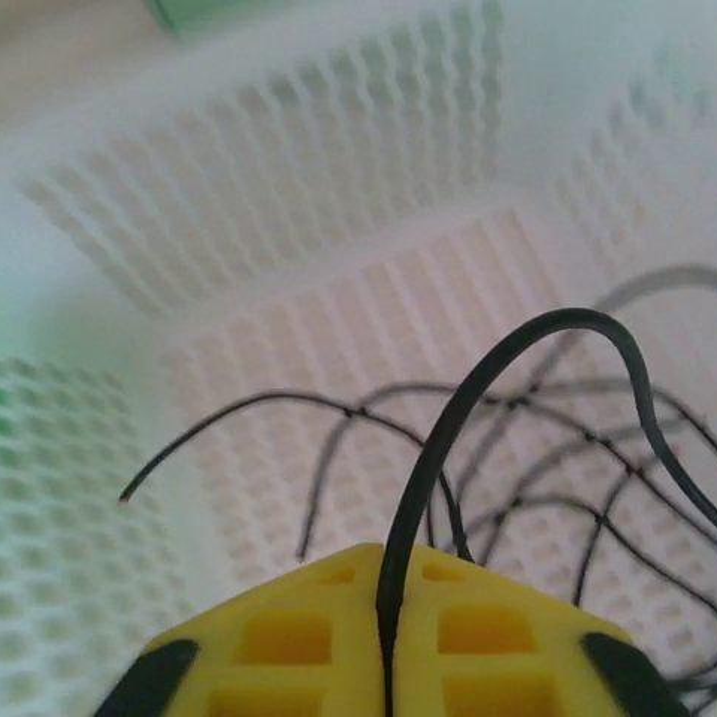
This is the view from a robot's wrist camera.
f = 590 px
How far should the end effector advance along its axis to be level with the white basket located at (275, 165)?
Around 0.147 metres to go.
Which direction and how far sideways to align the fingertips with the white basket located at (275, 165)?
0.040 metres to the left to line up with the white basket located at (275, 165).
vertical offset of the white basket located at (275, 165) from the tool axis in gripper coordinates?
The gripper's vertical error to the white basket located at (275, 165), expressed in its own frame, is 0.044 metres up.
